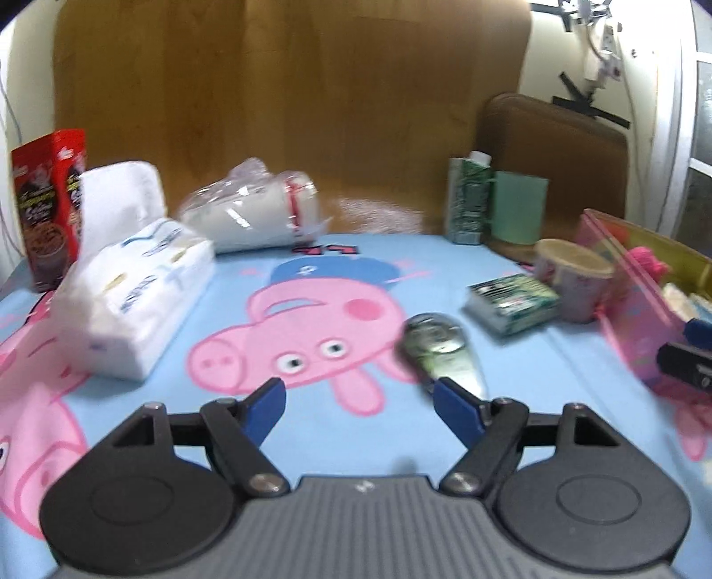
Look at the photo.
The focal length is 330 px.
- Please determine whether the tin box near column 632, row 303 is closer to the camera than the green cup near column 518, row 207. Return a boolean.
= true
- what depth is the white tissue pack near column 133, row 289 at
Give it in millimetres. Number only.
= 188
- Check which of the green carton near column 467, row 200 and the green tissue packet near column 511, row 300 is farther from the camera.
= green carton
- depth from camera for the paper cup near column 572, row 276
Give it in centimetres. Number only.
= 25.5
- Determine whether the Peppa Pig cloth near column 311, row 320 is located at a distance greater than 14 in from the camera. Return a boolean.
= false
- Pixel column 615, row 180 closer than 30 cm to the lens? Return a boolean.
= false
